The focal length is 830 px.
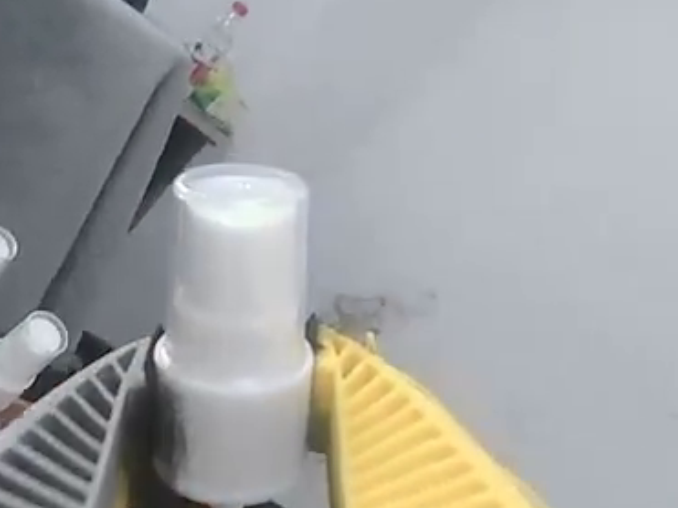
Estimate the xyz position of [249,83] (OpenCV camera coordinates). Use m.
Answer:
(-0.202, -0.387, 1.852)

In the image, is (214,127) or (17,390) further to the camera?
(214,127)

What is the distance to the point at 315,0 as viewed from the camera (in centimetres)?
182.4

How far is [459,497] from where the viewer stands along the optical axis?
95 millimetres

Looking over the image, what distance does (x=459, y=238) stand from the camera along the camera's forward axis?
131.6cm

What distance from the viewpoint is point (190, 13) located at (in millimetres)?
1805

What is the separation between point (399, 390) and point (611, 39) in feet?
4.093

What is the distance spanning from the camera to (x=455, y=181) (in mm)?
1363

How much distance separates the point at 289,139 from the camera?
5.593 feet

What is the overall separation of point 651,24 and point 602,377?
51.0 cm

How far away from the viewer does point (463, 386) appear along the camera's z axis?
3.946ft

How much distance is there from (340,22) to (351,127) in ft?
0.908

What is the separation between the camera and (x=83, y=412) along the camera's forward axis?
10.6cm

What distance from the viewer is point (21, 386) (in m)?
0.310

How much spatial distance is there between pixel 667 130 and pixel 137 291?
3.979ft

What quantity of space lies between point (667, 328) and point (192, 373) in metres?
1.003

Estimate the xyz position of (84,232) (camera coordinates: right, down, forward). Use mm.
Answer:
(-236, -19, 757)

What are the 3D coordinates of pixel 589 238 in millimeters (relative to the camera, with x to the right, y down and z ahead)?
(334, -22, 1151)

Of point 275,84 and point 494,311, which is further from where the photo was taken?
point 275,84

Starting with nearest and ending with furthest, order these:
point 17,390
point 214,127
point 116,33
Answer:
point 17,390
point 116,33
point 214,127

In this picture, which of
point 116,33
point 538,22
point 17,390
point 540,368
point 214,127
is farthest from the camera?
point 214,127

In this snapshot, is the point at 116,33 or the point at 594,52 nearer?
the point at 116,33

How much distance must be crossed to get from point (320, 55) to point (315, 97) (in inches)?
4.00
